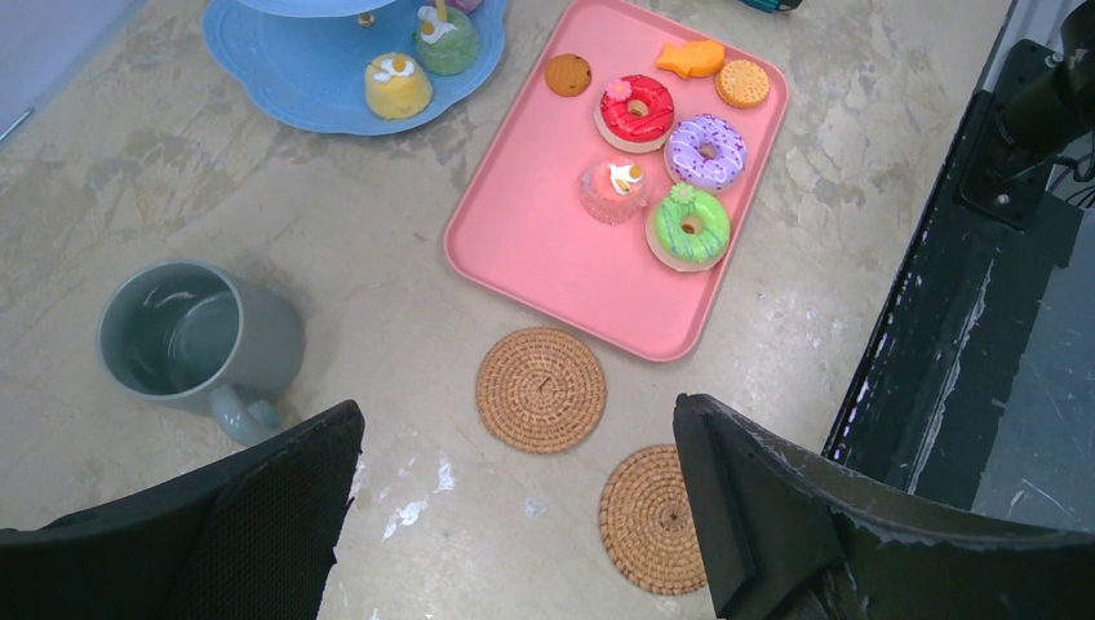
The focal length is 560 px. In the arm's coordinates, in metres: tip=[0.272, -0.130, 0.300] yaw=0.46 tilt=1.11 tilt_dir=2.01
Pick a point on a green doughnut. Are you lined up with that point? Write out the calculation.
Green doughnut: at (690, 220)
Going straight down, the gripper lands at: (528, 451)
Offset right in the picture ≈ 0.127 m
Offset up in the picture ≈ 0.180 m
Picture right, in the arm's axes = (cos(yaw), sin(yaw)) = (cos(0.46), sin(0.46)) = (0.896, 0.444)
Picture up, in the arm's axes = (-sin(yaw), cos(yaw)) = (-0.444, 0.896)
Move = offset right · picture right + offset up · picture up = 0.127 · (0.896, 0.444) + 0.180 · (-0.444, 0.896) = (0.034, 0.218) m
New position = tip + move = (0.272, -0.130) + (0.034, 0.218) = (0.306, 0.088) m
Length of the move = √(0.034² + 0.218²) = 0.221 m
Lined up (within 0.02 m)? 0.221 ≥ 0.02, so no
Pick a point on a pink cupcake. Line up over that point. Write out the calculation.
Pink cupcake: at (614, 187)
Going straight down, the gripper lands at: (528, 451)
Offset right in the picture ≈ 0.065 m
Offset up in the picture ≈ 0.204 m
Picture right, in the arm's axes = (cos(yaw), sin(yaw)) = (cos(0.46), sin(0.46)) = (0.896, 0.444)
Picture up, in the arm's axes = (-sin(yaw), cos(yaw)) = (-0.444, 0.896)
Move = offset right · picture right + offset up · picture up = 0.065 · (0.896, 0.444) + 0.204 · (-0.444, 0.896) = (-0.032, 0.212) m
New position = tip + move = (0.272, -0.130) + (-0.032, 0.212) = (0.240, 0.082) m
Length of the move = √((-0.032)² + 0.212²) = 0.214 m
Lined up before the move (within 0.02 m)? 0.214 ≥ 0.02, so no
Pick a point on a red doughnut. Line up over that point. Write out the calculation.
Red doughnut: at (637, 115)
Going straight down, the gripper lands at: (528, 451)
Offset right in the picture ≈ 0.087 m
Offset up in the picture ≈ 0.273 m
Picture right, in the arm's axes = (cos(yaw), sin(yaw)) = (cos(0.46), sin(0.46)) = (0.896, 0.444)
Picture up, in the arm's axes = (-sin(yaw), cos(yaw)) = (-0.444, 0.896)
Move = offset right · picture right + offset up · picture up = 0.087 · (0.896, 0.444) + 0.273 · (-0.444, 0.896) = (-0.043, 0.283) m
New position = tip + move = (0.272, -0.130) + (-0.043, 0.283) = (0.229, 0.153) m
Length of the move = √((-0.043)² + 0.283²) = 0.286 m
Lined up before the move (within 0.02 m)? 0.286 ≥ 0.02, so no
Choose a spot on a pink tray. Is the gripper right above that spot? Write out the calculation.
Pink tray: at (572, 265)
Going straight down, the gripper lands at: (528, 451)
Offset right in the picture ≈ 0.034 m
Offset up in the picture ≈ 0.149 m
Picture right, in the arm's axes = (cos(yaw), sin(yaw)) = (cos(0.46), sin(0.46)) = (0.896, 0.444)
Picture up, in the arm's axes = (-sin(yaw), cos(yaw)) = (-0.444, 0.896)
Move = offset right · picture right + offset up · picture up = 0.034 · (0.896, 0.444) + 0.149 · (-0.444, 0.896) = (-0.036, 0.149) m
New position = tip + move = (0.272, -0.130) + (-0.036, 0.149) = (0.236, 0.019) m
Length of the move = √((-0.036)² + 0.149²) = 0.153 m
Lined up (within 0.02 m)? 0.153 ≥ 0.02, so no
